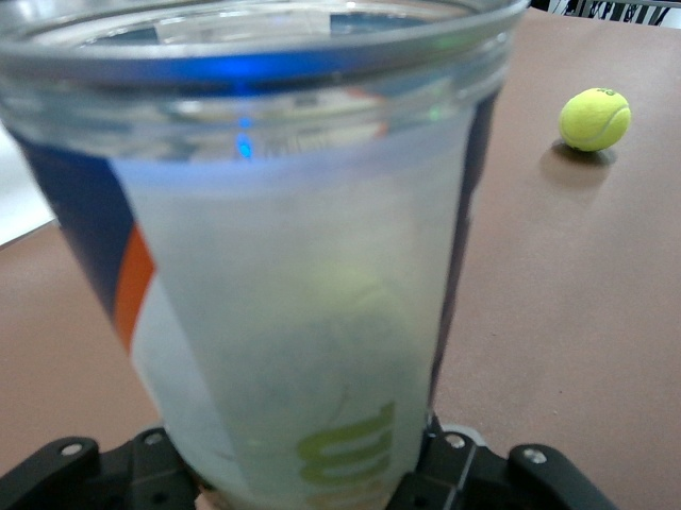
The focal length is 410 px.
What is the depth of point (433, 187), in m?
0.107
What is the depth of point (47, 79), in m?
0.064
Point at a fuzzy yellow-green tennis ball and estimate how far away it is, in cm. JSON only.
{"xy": [597, 116], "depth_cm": 43.4}
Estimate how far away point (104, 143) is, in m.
0.061
